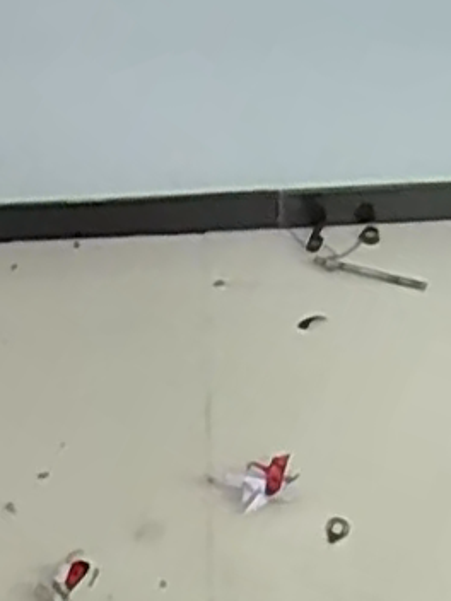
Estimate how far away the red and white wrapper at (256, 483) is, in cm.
85.3
